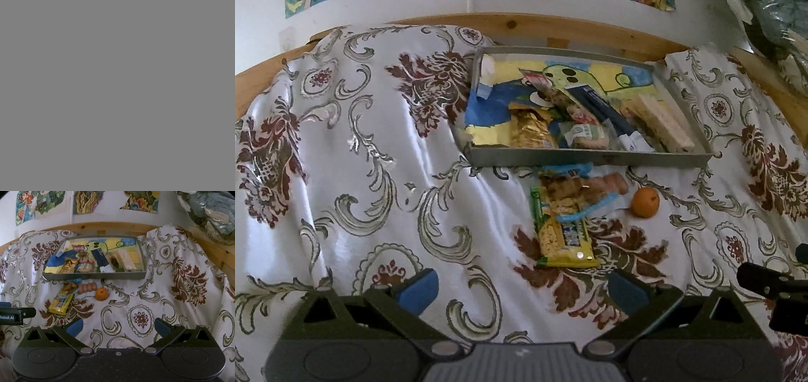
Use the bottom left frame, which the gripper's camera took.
To fit around the small orange at pixel <101, 294>, the fingers should spread thirty-nine millimetres.
The wooden rail at pixel <117, 226> has a depth from the camera of five hundred twenty-eight millimetres.
A string stretched from the yellow-green snack packet at pixel <60, 303> to the small orange at pixel <101, 294> would measure one hundred nineteen millimetres.
